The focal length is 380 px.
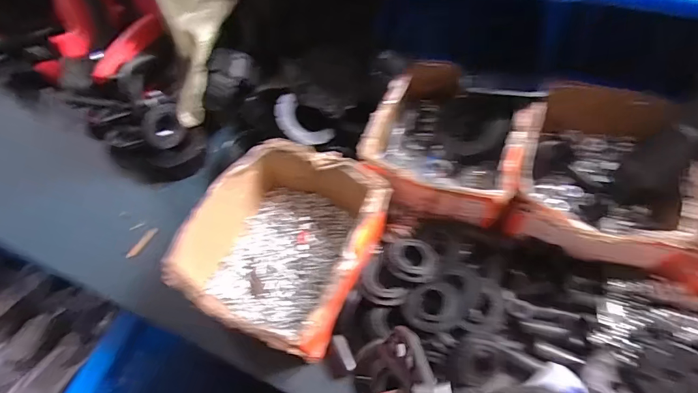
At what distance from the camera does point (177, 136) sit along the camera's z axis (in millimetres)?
443

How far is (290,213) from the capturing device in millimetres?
396

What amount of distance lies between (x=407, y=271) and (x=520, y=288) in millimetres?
101

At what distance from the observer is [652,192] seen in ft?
1.050

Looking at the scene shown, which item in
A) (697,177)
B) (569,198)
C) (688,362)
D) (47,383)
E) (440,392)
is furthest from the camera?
(47,383)

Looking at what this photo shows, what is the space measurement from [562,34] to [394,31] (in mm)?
188

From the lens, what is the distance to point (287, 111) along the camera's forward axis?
420mm

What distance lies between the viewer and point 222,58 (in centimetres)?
44.5

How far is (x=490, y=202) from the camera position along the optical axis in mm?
319

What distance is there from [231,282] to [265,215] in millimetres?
74

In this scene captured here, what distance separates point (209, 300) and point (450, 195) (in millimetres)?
214

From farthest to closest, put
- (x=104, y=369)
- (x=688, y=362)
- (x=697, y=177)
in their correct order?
1. (x=104, y=369)
2. (x=697, y=177)
3. (x=688, y=362)

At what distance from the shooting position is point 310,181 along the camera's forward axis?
38.3 cm

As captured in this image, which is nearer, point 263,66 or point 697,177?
point 697,177

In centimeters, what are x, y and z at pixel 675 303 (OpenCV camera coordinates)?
(25.8, 8.5, 30.0)

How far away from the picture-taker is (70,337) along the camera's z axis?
519 mm

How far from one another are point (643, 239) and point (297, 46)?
1.321ft

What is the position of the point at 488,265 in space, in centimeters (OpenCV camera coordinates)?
(12.3, 6.1, 33.4)

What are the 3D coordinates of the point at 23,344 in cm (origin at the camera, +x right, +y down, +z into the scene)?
(-44.1, 20.0, 51.3)

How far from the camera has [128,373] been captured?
0.466 metres

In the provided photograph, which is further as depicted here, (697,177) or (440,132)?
(440,132)

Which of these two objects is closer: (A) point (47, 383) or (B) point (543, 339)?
(B) point (543, 339)

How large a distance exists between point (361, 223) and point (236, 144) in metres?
0.206
